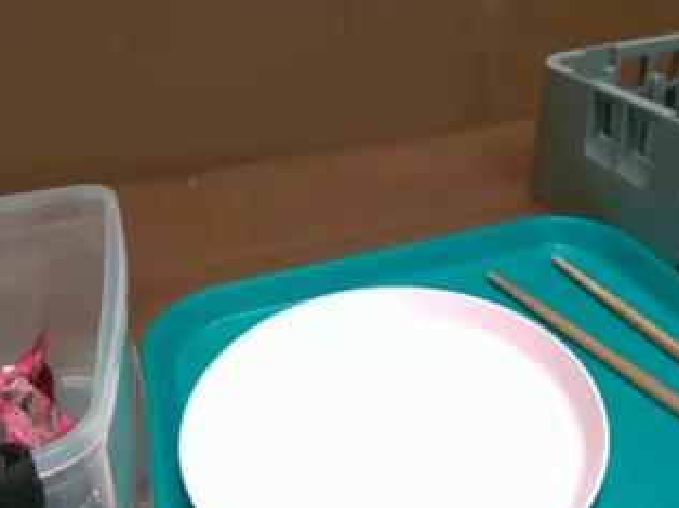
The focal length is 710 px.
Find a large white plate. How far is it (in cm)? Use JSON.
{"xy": [394, 426], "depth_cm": 32.5}
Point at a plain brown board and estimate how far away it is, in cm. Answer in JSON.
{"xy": [40, 16], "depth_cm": 51.5}
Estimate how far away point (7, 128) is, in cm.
54.5
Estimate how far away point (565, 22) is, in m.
0.646
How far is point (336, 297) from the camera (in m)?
0.385
